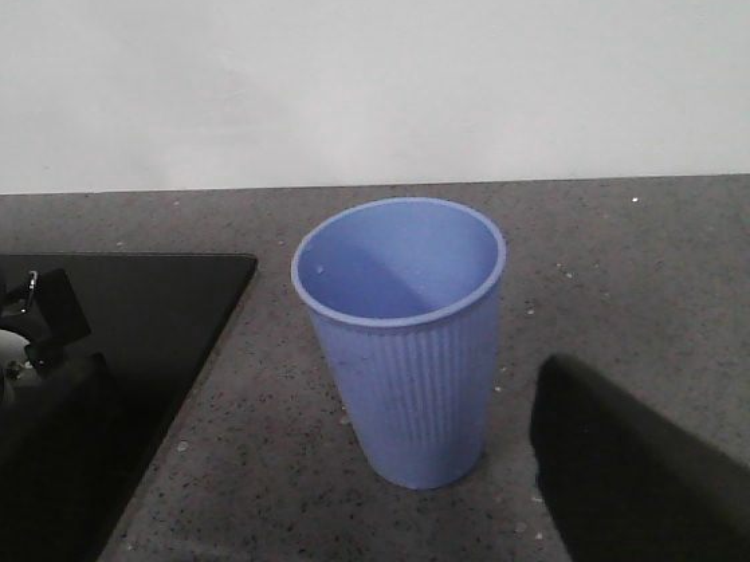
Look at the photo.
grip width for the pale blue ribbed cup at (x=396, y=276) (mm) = 69
